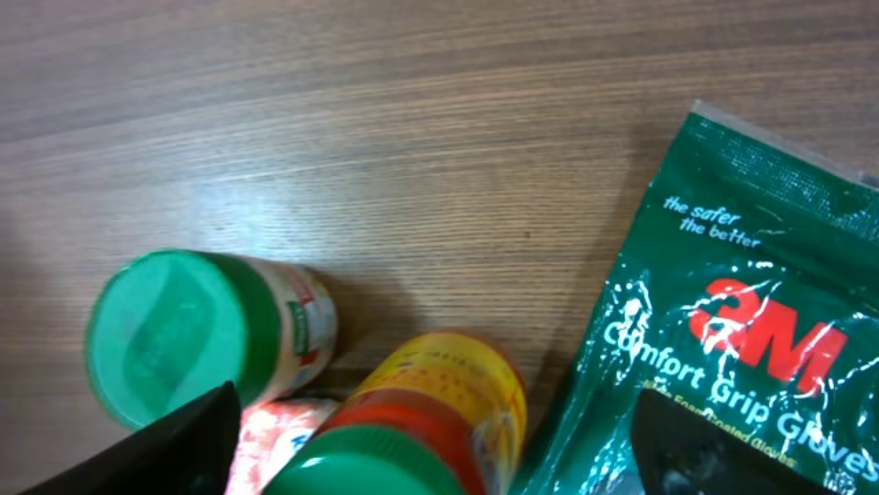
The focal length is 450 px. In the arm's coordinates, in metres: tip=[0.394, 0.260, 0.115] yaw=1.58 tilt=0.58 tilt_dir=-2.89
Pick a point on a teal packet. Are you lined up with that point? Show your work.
Teal packet: pixel (734, 323)
Where the gripper would land: (437, 405)
Gap right in the picture ≈ 0.110 m
Gap up in the picture ≈ 0.015 m
Picture right, in the arm's axes = (cos(yaw), sin(yaw)) = (cos(1.58), sin(1.58)) = (-0.009, 1.000)
Picture up, in the arm's axes = (-sin(yaw), cos(yaw)) = (-1.000, -0.009)
Move = gap right × picture right + gap up × picture up = 0.110 × (-0.009, 1.000) + 0.015 × (-1.000, -0.009) = (-0.016, 0.110) m
Target = tip + move = (0.394, 0.260) + (-0.016, 0.110) = (0.378, 0.370) m
Length of the move = √((-0.016)² + 0.110²) = 0.111 m
Lined up (within 0.02 m)? 0.111 ≥ 0.02, so no
